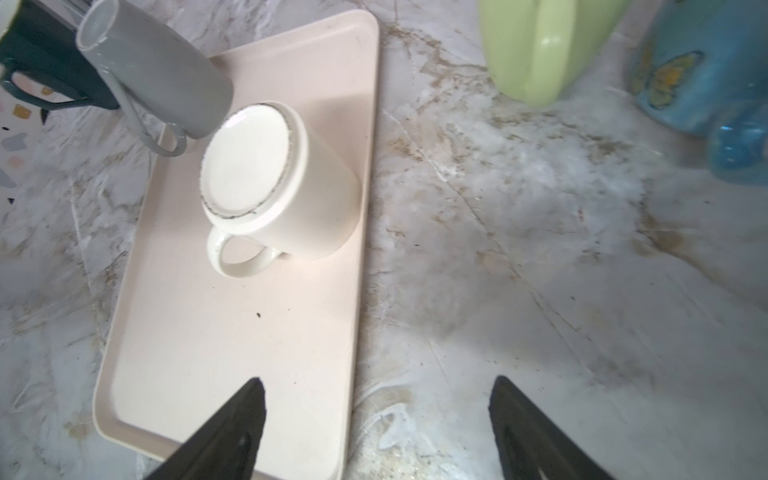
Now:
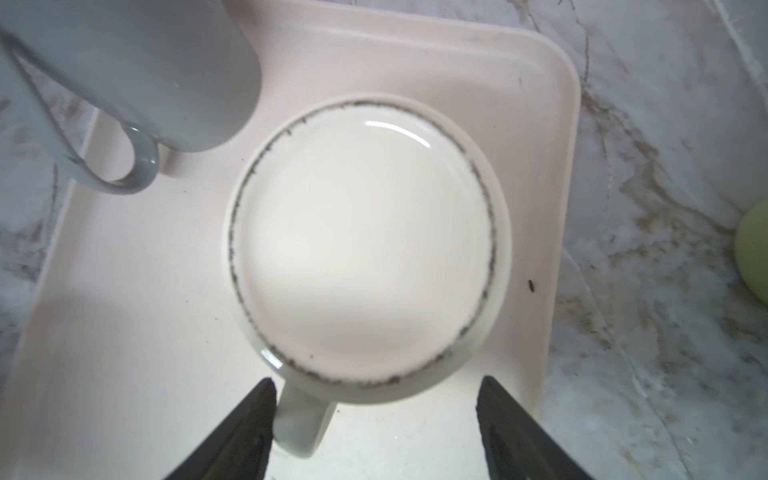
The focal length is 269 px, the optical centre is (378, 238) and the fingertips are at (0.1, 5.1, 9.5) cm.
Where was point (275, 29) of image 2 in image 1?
[239, 66]
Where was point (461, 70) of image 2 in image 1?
[325, 45]
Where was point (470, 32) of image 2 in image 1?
[324, 24]
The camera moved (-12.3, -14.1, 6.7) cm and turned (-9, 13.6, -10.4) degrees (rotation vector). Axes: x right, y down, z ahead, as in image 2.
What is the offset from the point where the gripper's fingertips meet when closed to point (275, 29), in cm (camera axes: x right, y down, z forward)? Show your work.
Same point in image 1: (239, 66)
Lens distortion: small, but non-square pixels can throw off triangulation
Depth ≈ 17.0 cm
Right of the camera ≈ -6.5 cm
Down from the camera ≈ -12.4 cm
From the fingertips = (right, down, depth) − fingertips = (-6.5, -12.4, 17.0) − (0.1, 5.1, 9.5) = (-6.6, -17.5, 7.5) cm
Would the fingertips close on that exact spot? no
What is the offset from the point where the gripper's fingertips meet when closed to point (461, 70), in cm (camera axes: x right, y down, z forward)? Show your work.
Same point in image 1: (325, 45)
Lens distortion: small
Corrected for the turn = (325, 45) rotated by (9, -13.6, 10.4) degrees = (290, -60)
Parallax in x = 290 − 461 = -171 px
Pixels from centre = 290 − 378 = -88 px
Depth = (focal length × move right − pixels from centre × move ahead) ÷ parallax = (269 × (-12.3) − (-88) × 6.7) ÷ (-171) = (-3308.7 − (-589.6)) ÷ (-171) = -2719.1 ÷ (-171) = 15.9 cm
Right of the camera ≈ 4.9 cm
Down from the camera ≈ -9.3 cm
From the fingertips = (right, down, depth) − fingertips = (4.9, -9.3, 15.9) − (0.1, 5.1, 9.5) = (4.8, -14.4, 6.4) cm
Would the fingertips close on that exact spot? no
